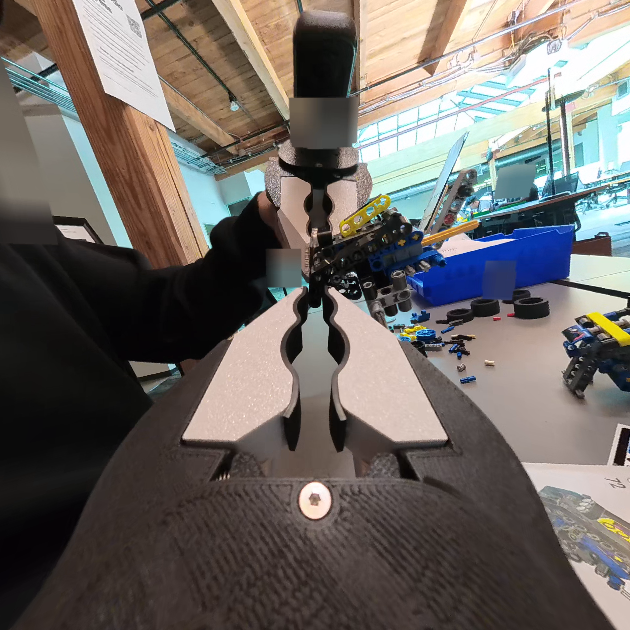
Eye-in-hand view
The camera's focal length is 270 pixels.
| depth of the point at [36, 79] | 230.4 cm |
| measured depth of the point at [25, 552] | 20.2 cm |
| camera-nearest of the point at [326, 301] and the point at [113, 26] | the point at [326, 301] |
